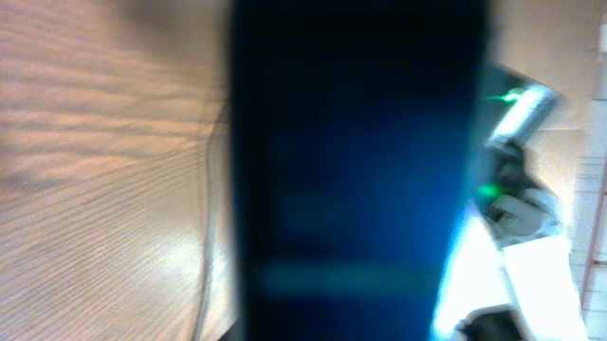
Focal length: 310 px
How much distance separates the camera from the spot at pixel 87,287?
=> 8.3 inches
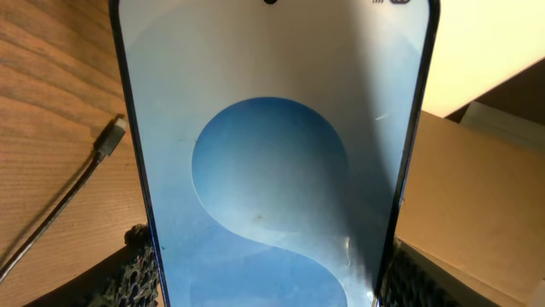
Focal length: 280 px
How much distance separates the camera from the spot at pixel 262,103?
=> 2.6 inches
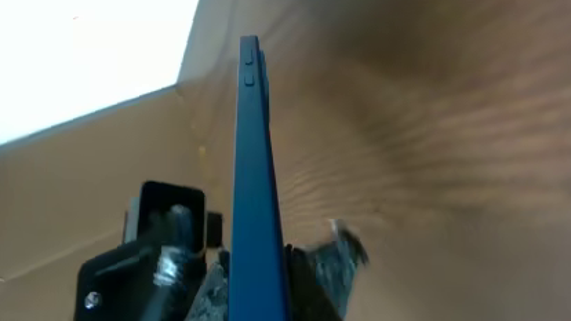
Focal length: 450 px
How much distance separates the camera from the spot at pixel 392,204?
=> 15.4 inches
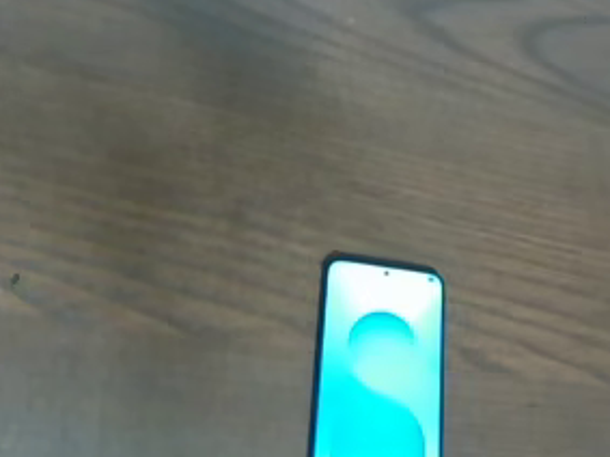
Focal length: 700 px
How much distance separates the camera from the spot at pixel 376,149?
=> 17.9 inches
